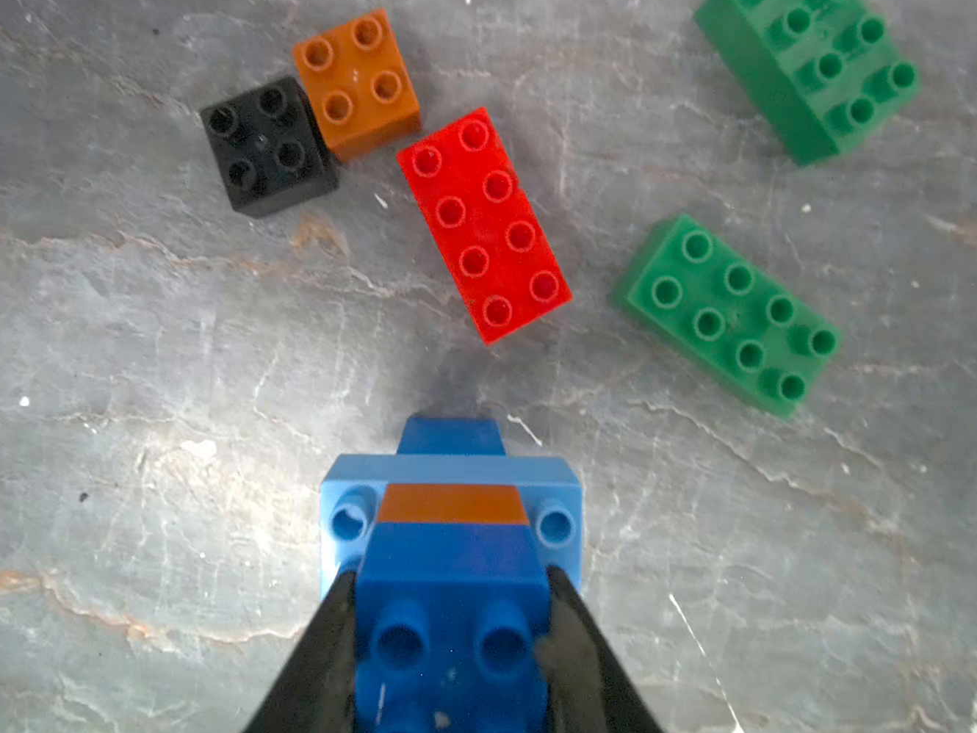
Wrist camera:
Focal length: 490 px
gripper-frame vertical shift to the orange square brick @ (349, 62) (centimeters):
8.4 up
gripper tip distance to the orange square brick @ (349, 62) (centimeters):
14.0
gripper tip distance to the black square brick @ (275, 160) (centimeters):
12.1
